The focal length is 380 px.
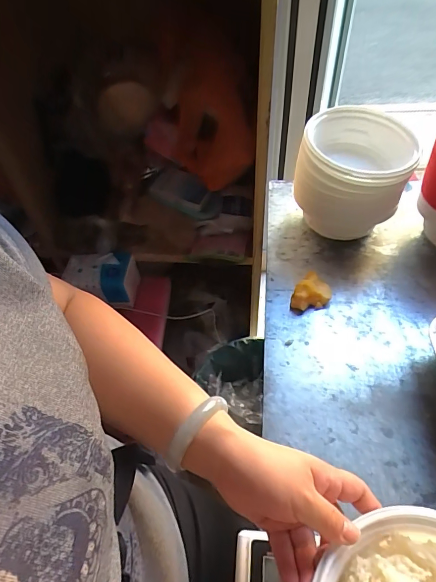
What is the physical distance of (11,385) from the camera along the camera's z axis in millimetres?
193

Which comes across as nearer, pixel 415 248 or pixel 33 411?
pixel 33 411

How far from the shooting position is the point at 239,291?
0.95 metres

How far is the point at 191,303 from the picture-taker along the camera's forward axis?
1.01 meters

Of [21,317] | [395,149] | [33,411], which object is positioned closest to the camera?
[33,411]

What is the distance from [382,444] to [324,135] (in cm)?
44.5

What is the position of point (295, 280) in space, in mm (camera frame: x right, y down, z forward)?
(120, -17, 586)

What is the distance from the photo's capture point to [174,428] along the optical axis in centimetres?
29.7

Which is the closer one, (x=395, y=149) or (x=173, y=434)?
(x=173, y=434)

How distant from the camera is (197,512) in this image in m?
0.47

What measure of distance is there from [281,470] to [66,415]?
0.16 meters

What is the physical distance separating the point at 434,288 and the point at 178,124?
0.51 m

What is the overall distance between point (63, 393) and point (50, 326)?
0.04 m

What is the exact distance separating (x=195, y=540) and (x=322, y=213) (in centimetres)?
48.7

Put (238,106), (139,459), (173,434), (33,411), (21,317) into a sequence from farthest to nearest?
(238,106)
(139,459)
(173,434)
(21,317)
(33,411)

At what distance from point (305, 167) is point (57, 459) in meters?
0.52

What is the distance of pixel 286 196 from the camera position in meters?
0.72

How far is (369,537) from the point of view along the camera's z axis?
0.29 m

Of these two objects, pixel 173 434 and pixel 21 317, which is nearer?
pixel 21 317

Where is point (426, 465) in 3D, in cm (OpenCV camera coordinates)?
(22.5, 18.8, 40.8)

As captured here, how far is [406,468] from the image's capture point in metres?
0.41

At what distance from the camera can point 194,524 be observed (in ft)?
1.51

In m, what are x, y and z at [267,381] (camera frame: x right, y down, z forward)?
(0.064, 0.116, 0.484)
